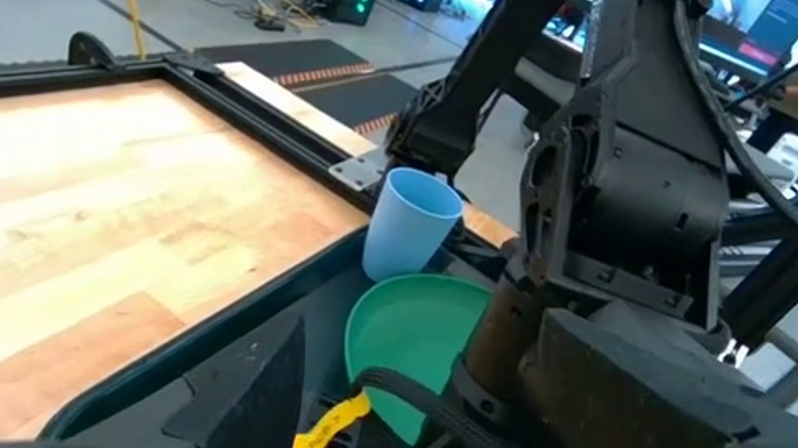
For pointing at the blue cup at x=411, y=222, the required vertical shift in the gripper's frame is down.
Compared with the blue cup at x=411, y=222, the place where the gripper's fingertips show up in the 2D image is lower.
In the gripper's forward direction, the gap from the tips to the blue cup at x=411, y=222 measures 37.8 centimetres.
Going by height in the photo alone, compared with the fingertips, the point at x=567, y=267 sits higher.
